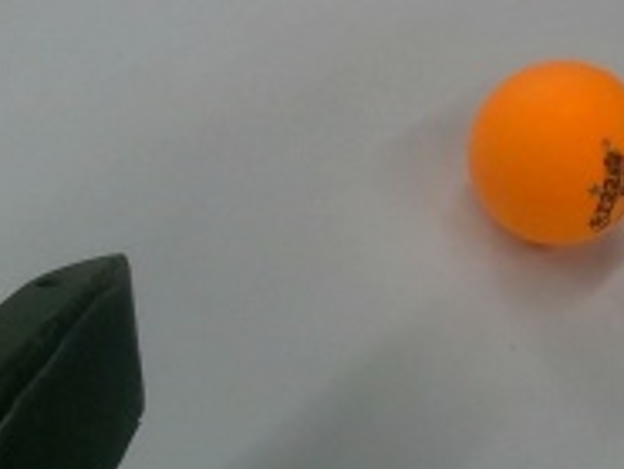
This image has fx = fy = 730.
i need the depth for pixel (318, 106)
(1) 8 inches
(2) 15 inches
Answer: (1)
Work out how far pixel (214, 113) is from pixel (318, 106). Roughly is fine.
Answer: 1 inch
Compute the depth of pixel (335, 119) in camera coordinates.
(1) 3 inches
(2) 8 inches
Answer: (2)
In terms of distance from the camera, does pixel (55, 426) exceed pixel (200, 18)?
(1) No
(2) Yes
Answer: (1)
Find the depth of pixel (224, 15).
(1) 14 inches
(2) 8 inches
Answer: (2)
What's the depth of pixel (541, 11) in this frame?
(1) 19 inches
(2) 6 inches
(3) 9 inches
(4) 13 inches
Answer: (3)
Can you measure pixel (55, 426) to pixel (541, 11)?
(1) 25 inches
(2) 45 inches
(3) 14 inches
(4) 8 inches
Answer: (4)
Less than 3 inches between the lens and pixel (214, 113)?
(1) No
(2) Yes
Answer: (1)
